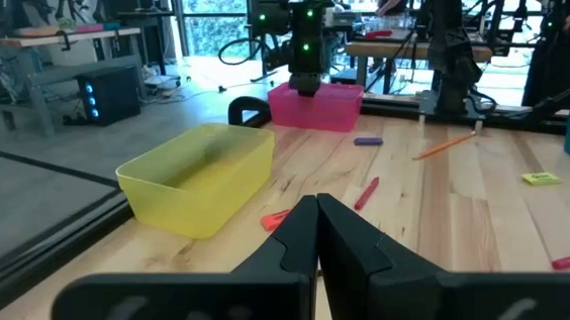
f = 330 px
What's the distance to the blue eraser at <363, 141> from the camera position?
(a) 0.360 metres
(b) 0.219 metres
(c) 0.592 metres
c
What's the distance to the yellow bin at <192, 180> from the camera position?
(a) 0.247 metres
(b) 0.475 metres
b
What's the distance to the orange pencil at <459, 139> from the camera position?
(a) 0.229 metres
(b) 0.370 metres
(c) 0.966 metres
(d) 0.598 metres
d
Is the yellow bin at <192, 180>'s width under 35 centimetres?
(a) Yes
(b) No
a
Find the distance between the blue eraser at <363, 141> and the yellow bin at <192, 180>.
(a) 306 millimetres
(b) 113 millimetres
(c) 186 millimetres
a
